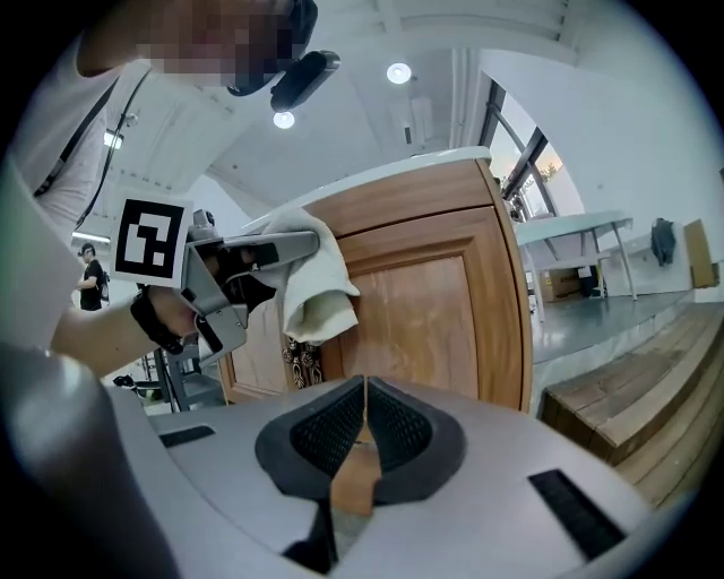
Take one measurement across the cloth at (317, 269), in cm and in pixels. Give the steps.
True size ≈ 8.5 cm
Endpoints: (277, 290), (342, 257)
Size in pixels = sqrt((342 - 277)^2 + (290 - 257)^2) = 73 px
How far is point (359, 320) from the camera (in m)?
0.21
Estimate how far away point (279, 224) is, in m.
0.17
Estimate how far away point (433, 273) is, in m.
0.19
